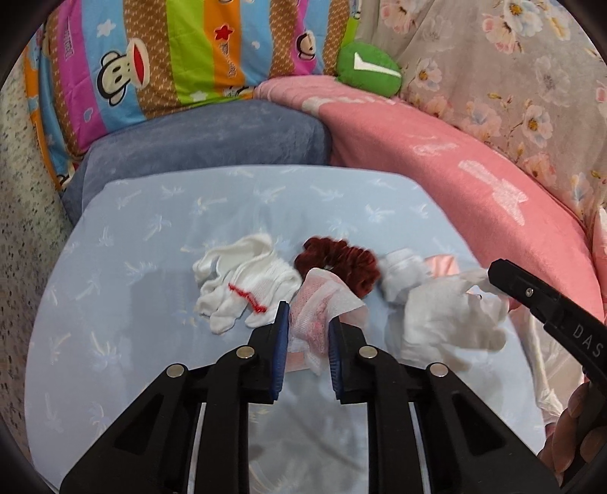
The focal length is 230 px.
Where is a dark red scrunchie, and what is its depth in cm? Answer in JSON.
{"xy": [355, 265], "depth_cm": 22.9}
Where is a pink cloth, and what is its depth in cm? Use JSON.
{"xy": [502, 213], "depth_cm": 35.3}
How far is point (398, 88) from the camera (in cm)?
95.1
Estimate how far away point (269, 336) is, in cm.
9.1
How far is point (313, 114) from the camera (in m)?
0.655
